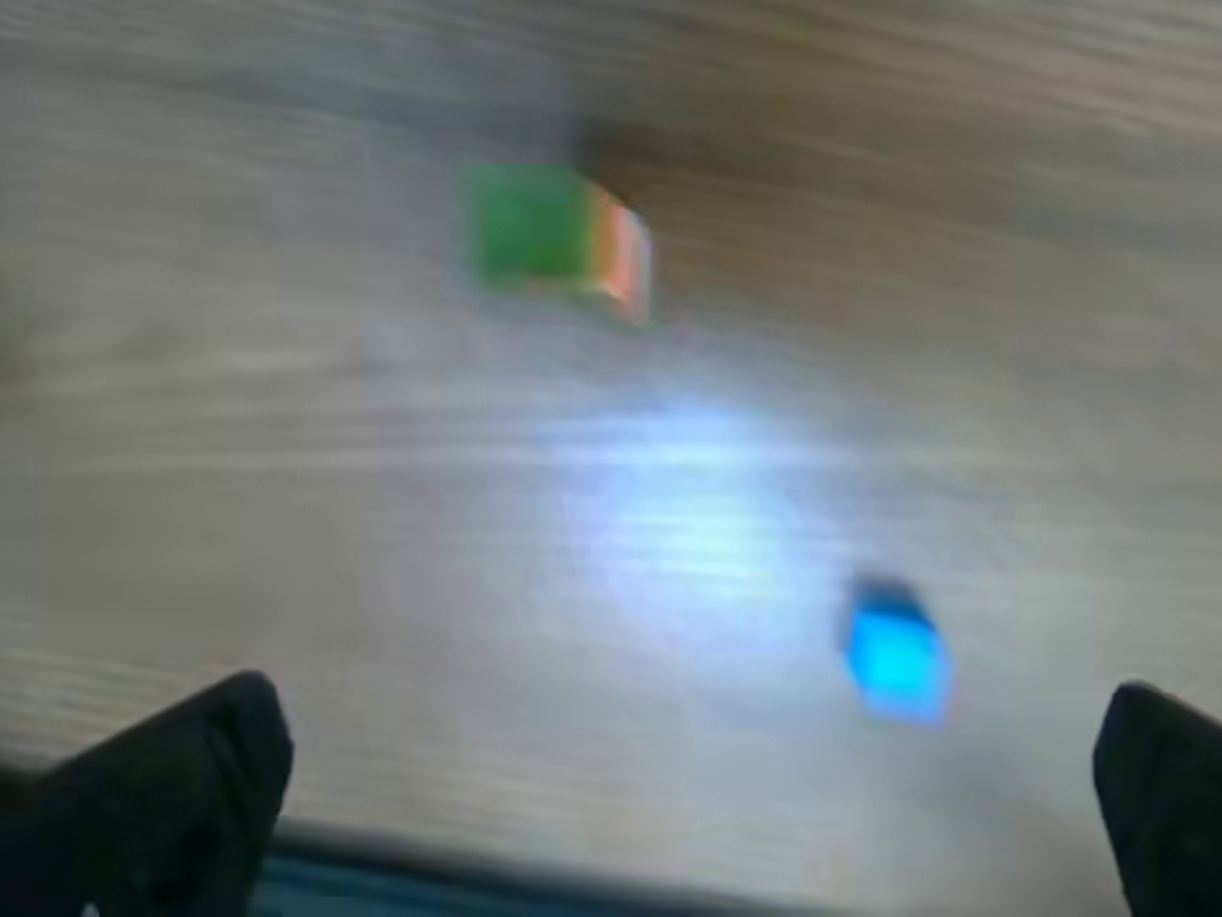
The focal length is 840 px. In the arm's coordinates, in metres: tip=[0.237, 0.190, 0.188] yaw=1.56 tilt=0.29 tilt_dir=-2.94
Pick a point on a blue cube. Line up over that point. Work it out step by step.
Blue cube: pixel (894, 648)
Spot straight below the gripper: (730, 435)
Error right in the image ≈ 0.063 m
Error up in the image ≈ -0.075 m
Image right, in the arm's axes = (cos(yaw), sin(yaw)) = (cos(1.56), sin(1.56)) = (0.011, 1.000)
Image up, in the arm's axes = (-sin(yaw), cos(yaw)) = (-1.000, 0.011)
Move = error right · image right + error up · image up = 0.063 · (0.011, 1.000) + (-0.075) · (-1.000, 0.011) = (0.076, 0.062) m
Goal = tip + move = (0.237, 0.190) + (0.076, 0.062) = (0.313, 0.252) m
Distance to move = √(0.076² + 0.062²) = 0.098 m
Lined up before moving (within 0.02 m)? 0.098 ≥ 0.02, so no
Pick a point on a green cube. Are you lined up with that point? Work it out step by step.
Green cube: pixel (543, 227)
Spot straight below the gripper: (730, 435)
Error right in the image ≈ -0.049 m
Error up in the image ≈ 0.065 m
Image right, in the arm's axes = (cos(yaw), sin(yaw)) = (cos(1.56), sin(1.56)) = (0.011, 1.000)
Image up, in the arm's axes = (-sin(yaw), cos(yaw)) = (-1.000, 0.011)
Move = error right · image right + error up · image up = -0.049 · (0.011, 1.000) + 0.065 · (-1.000, 0.011) = (-0.066, -0.048) m
Goal = tip + move = (0.237, 0.190) + (-0.066, -0.048) = (0.171, 0.142) m
Distance to move = √((-0.066)² + (-0.048)²) = 0.082 m
Lined up (within 0.02 m)? 0.082 ≥ 0.02, so no
